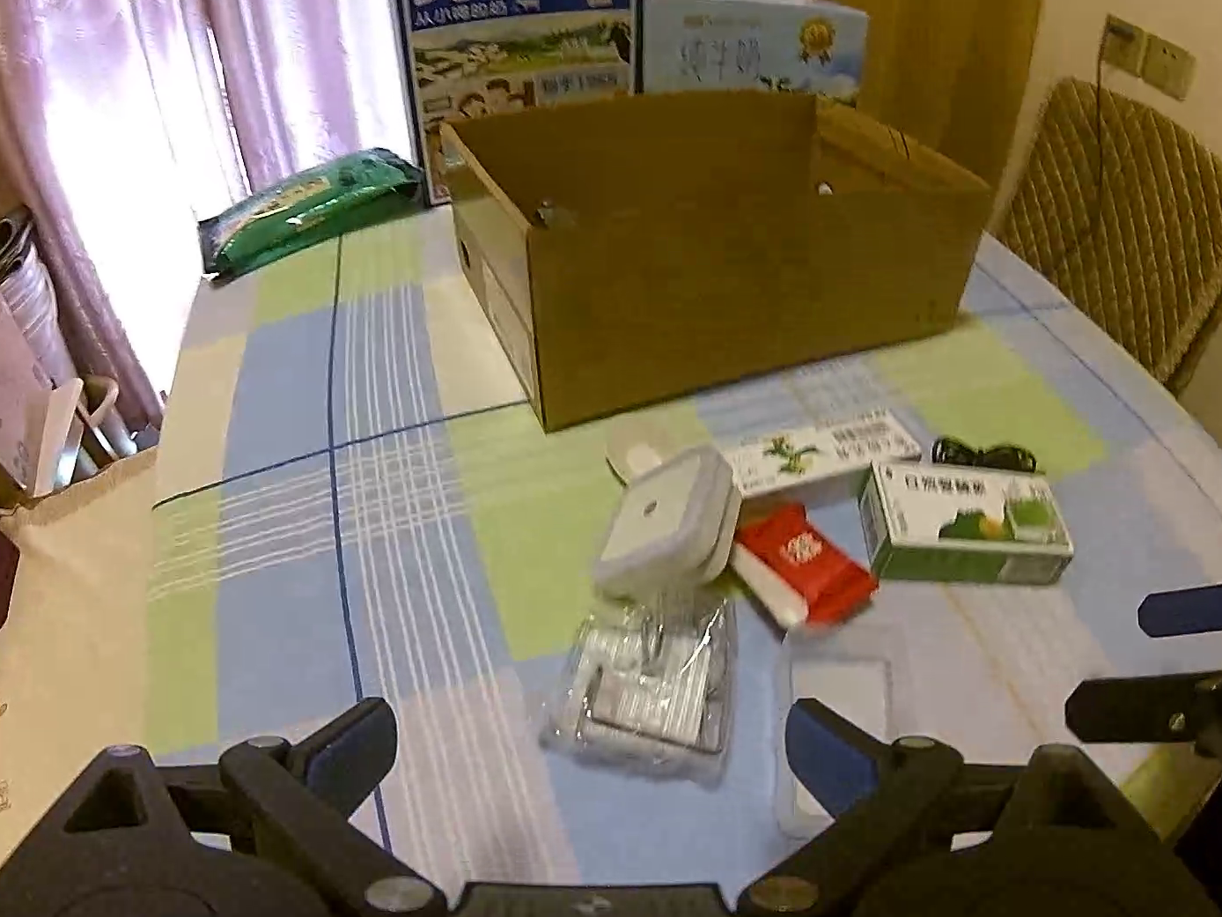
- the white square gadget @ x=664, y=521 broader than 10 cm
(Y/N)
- N
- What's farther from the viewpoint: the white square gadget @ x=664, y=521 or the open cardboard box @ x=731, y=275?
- the open cardboard box
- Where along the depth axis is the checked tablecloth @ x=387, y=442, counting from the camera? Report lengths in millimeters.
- 376 mm
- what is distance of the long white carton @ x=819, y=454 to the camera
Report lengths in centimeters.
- 32.8 cm
